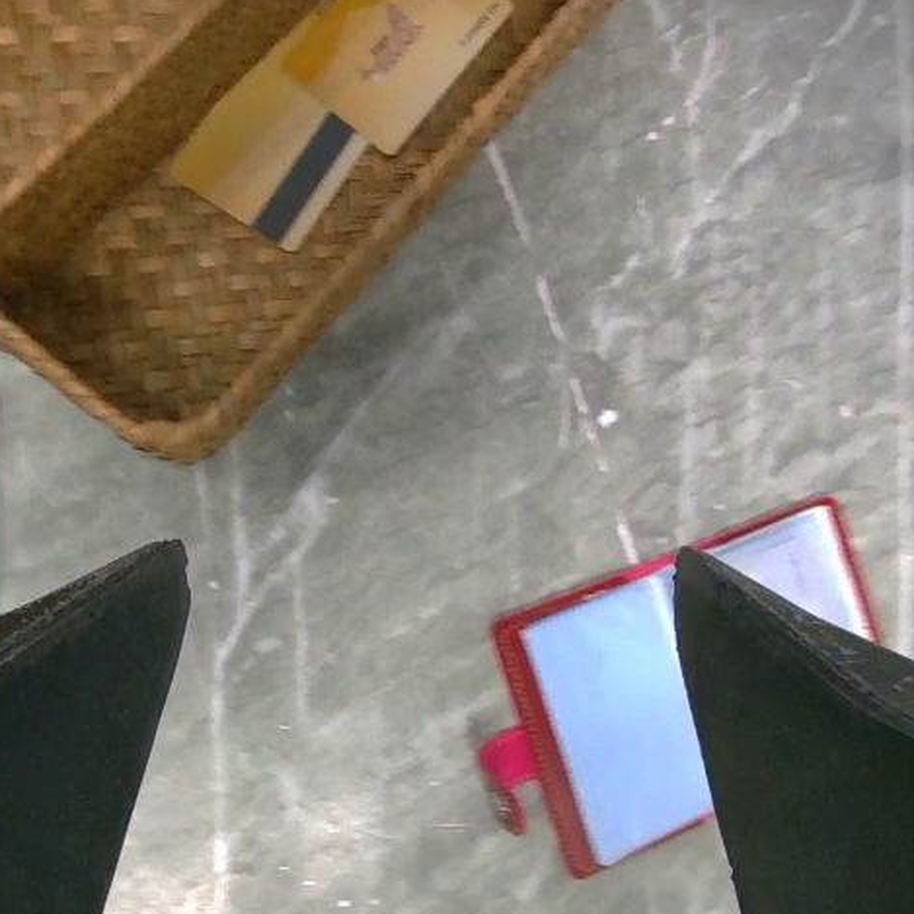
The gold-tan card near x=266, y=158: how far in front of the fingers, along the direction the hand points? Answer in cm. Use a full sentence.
For the fingertips to be even with the gold-tan card near x=266, y=158, the arm must advance 20.5 centimeters.
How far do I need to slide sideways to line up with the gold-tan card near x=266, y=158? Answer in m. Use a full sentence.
The lateral shift required before the jaws line up with the gold-tan card near x=266, y=158 is 0.069 meters left.
